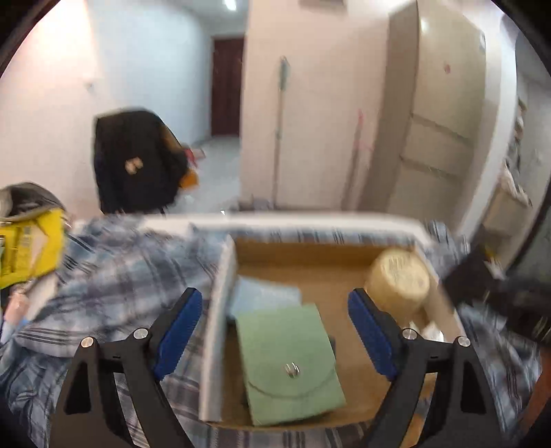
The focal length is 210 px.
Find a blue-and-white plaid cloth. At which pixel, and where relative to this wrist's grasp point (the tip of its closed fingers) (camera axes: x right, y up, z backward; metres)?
(114, 276), offset (-0.193, -0.017, -0.065)

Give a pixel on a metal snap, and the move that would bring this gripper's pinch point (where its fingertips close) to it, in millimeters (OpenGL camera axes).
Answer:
(292, 370), offset (13, -67, -2)

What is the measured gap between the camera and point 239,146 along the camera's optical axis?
11.191ft

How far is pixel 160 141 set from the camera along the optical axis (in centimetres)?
102.7

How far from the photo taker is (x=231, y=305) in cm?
18.3

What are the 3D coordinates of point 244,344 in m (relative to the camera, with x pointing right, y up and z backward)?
(-0.024, -0.086, -0.147)

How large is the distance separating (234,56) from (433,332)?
4.46 meters

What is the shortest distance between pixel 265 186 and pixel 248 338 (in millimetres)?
1499

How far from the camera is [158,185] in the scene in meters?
1.10

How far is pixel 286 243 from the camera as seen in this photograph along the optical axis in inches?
9.20

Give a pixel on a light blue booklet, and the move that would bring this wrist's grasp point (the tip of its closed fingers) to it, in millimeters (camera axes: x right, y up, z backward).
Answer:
(265,292), offset (-9, -23, -66)

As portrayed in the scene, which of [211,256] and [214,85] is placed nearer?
[211,256]

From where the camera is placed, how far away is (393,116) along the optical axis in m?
0.98

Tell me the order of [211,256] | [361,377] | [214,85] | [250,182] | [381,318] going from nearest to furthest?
[381,318], [361,377], [211,256], [250,182], [214,85]

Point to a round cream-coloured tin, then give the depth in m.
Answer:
(399, 279), 0.184 m

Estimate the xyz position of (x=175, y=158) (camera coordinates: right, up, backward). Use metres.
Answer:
(-0.595, 0.442, -1.100)

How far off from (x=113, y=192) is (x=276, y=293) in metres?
1.32

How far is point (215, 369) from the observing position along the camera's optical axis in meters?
0.13

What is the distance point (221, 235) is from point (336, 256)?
159 mm

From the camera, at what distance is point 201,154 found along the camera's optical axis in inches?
110.92

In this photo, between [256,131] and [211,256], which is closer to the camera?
[211,256]
